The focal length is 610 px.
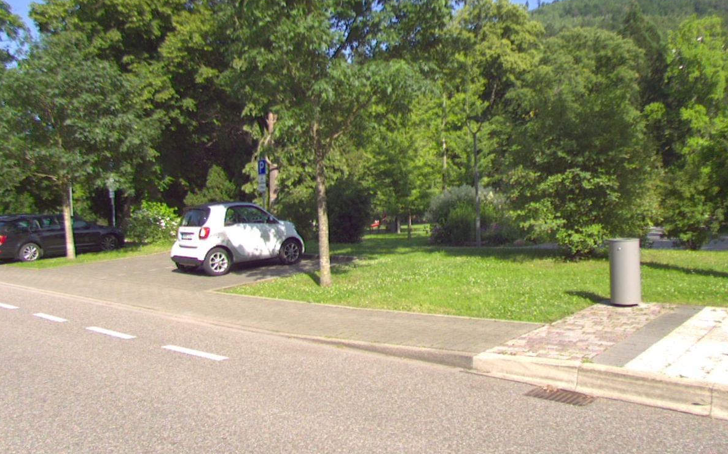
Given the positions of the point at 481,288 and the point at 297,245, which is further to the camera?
the point at 297,245

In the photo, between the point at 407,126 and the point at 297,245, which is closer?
the point at 407,126

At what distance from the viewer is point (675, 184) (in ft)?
43.9

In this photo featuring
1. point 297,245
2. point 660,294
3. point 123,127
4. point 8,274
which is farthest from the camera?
point 123,127

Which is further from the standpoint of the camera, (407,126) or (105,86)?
(105,86)

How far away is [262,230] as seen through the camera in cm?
1390

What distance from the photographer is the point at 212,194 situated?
122ft

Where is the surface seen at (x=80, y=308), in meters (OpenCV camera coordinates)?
(-4.67, 1.31, 10.27)

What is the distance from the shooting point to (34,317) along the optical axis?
9.47 m

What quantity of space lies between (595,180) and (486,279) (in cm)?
279

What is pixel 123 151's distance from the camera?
17.8 metres

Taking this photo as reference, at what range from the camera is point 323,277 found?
12117 millimetres

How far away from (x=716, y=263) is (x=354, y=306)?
21.0ft

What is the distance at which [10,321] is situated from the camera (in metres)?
9.13

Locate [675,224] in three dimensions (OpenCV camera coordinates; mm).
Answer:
(6805, -50, 13218)

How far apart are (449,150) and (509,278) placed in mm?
22990

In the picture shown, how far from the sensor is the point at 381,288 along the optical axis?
32.7ft

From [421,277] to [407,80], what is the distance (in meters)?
3.83

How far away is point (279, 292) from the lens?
10.7 meters

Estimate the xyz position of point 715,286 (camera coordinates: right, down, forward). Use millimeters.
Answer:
(4634, 769, 7984)

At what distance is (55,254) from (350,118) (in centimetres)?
1363

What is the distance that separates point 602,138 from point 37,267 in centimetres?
1538

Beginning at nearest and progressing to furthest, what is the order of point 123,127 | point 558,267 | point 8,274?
point 558,267 < point 8,274 < point 123,127
